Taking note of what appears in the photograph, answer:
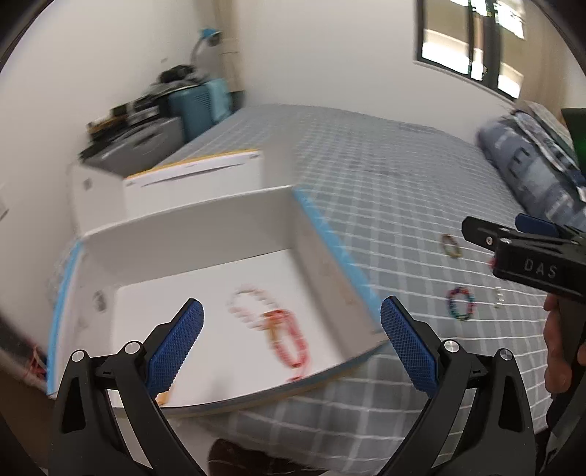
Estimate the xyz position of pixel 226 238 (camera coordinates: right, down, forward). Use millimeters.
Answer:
(-96, -2, 325)

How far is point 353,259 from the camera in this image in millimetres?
369

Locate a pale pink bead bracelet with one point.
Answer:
[249,300]

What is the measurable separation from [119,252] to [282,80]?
48.69 inches

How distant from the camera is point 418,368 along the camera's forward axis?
0.07m

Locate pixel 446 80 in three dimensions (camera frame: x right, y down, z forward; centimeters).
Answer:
(83.1, -86.1, 75.4)

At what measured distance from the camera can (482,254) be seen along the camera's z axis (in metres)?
0.38

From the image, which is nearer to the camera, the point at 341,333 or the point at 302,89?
the point at 341,333

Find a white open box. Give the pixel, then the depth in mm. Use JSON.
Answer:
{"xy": [205, 234], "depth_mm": 306}

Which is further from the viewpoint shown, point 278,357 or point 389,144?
point 389,144

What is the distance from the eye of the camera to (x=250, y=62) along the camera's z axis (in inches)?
39.41

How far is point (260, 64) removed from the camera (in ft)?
3.29

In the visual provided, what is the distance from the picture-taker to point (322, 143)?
0.83 metres

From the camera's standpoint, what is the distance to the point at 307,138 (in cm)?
86.1

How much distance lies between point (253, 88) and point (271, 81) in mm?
125

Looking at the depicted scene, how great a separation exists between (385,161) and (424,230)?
402mm

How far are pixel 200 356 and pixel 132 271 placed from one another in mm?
181

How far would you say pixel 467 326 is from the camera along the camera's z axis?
10.17 inches

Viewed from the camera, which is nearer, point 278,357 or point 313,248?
point 278,357
